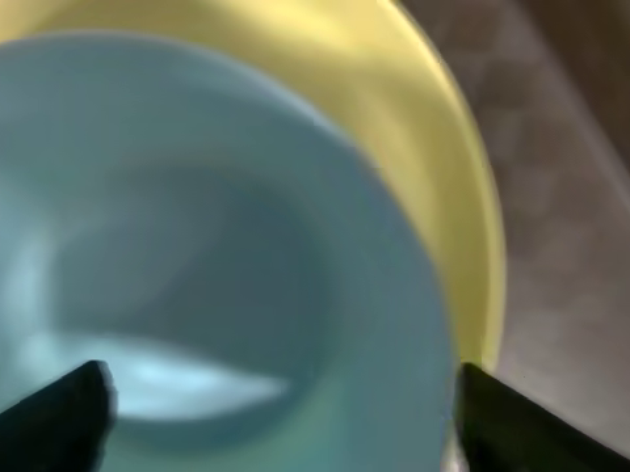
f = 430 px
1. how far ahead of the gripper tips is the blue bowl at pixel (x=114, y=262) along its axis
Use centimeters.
3.2
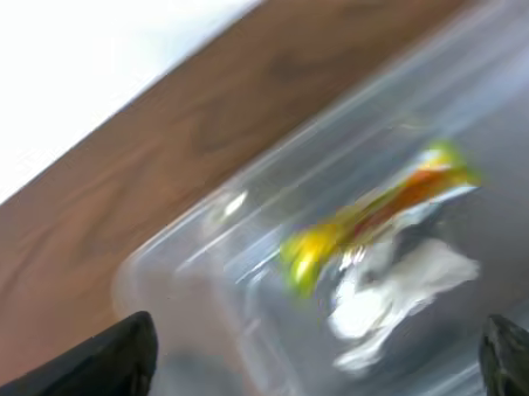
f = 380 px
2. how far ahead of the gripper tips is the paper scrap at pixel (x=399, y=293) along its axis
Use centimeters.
11.2
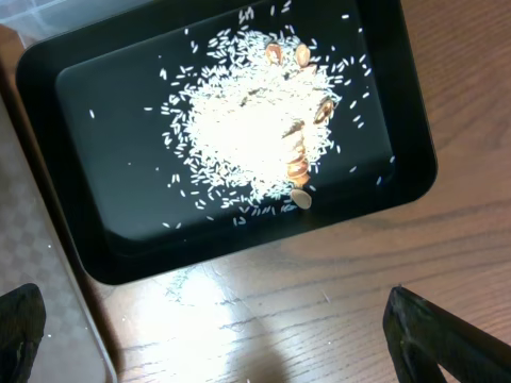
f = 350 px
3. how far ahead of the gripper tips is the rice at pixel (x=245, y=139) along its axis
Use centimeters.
20.3
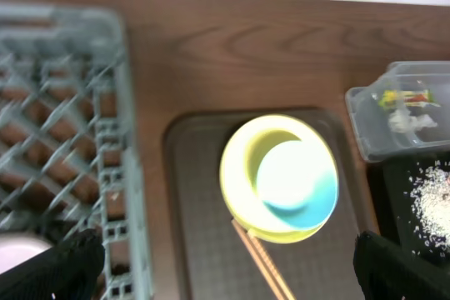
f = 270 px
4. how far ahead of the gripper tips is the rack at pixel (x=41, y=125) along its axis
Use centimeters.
24.5
